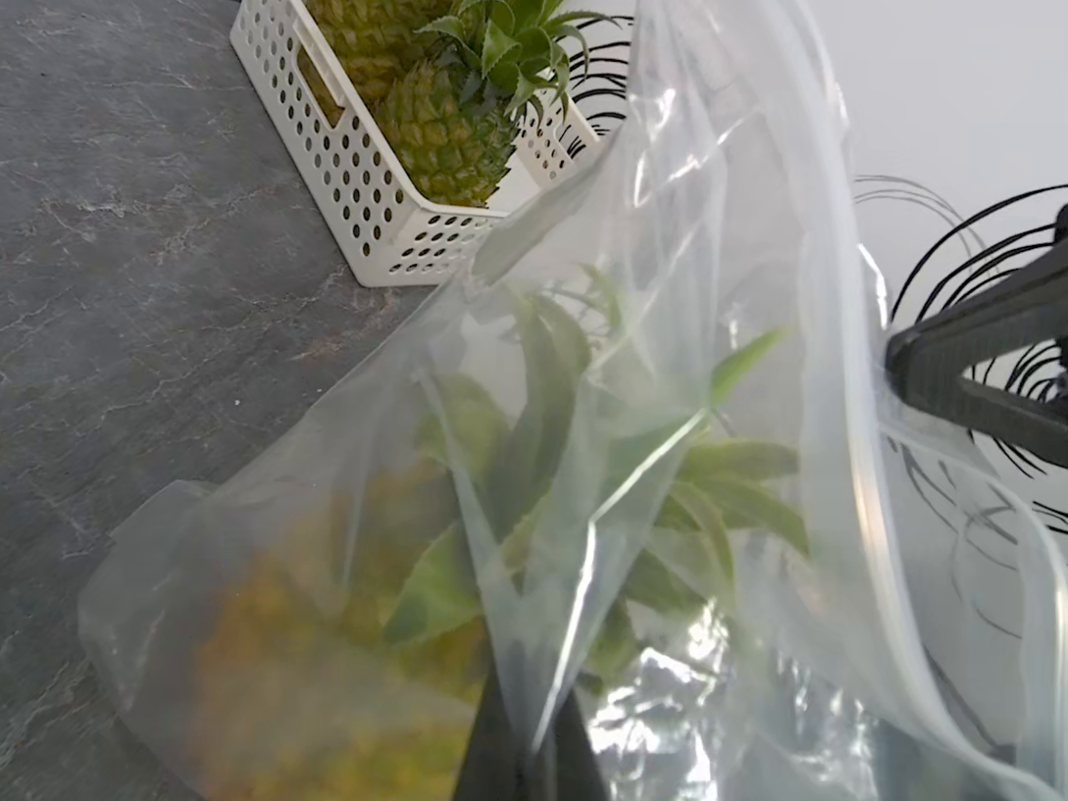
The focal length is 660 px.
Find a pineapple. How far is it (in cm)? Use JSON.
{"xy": [447, 116], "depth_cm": 39.7}
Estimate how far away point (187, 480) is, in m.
0.282
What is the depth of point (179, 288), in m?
0.339
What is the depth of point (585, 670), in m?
0.095
